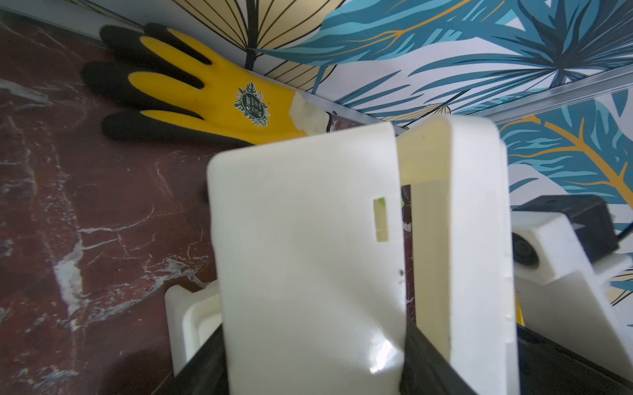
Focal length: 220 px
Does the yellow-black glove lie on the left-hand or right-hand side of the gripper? Should be left.
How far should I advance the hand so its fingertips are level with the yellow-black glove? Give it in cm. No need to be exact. 15 centimetres in the pointing direction.
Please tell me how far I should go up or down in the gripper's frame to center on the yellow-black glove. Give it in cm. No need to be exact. Approximately 7 centimetres up.
